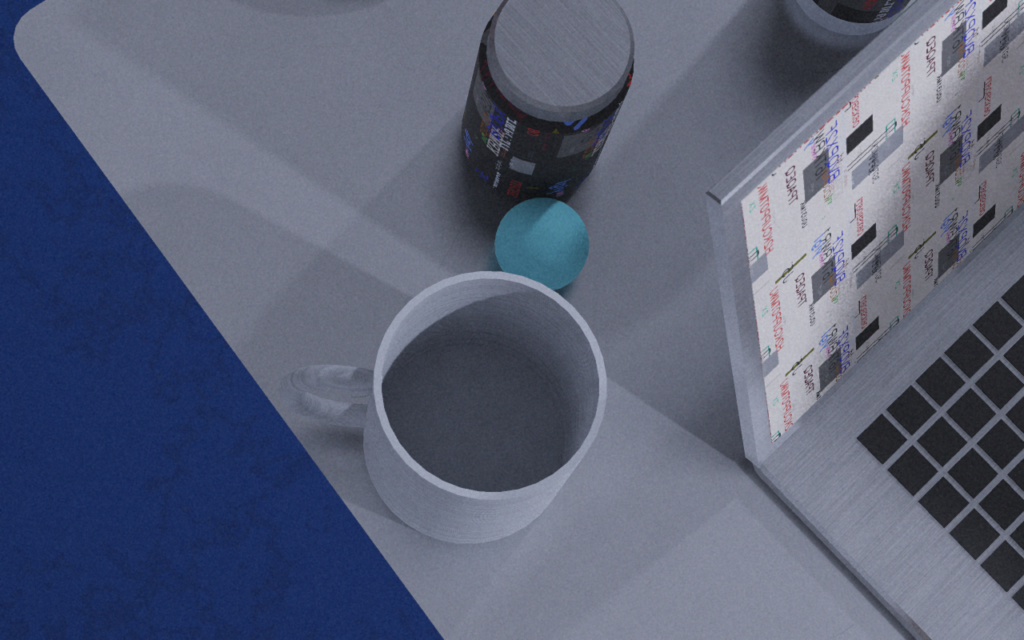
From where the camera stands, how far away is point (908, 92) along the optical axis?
813mm

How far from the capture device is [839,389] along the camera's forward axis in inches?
37.48

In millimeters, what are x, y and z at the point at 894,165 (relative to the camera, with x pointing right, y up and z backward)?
(149, 60, -845)

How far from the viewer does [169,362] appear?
5.924ft

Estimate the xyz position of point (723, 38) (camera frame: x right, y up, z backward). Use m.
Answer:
(0.098, 0.130, -1.001)

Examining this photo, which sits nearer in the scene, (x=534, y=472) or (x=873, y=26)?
(x=534, y=472)

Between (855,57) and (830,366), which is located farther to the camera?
(830,366)

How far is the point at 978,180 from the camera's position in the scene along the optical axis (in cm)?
91.8

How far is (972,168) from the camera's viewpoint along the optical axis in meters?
0.905

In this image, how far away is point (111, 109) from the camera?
3.158 feet

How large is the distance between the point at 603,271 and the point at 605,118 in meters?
0.104

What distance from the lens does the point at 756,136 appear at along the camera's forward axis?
99.0 centimetres

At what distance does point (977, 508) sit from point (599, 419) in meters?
0.207

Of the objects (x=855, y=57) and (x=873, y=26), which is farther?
(x=873, y=26)

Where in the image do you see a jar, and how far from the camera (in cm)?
[546, 93], 86.1 cm

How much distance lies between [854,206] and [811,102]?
3.16 inches

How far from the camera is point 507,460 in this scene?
93.7 cm

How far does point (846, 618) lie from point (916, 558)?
0.131 ft
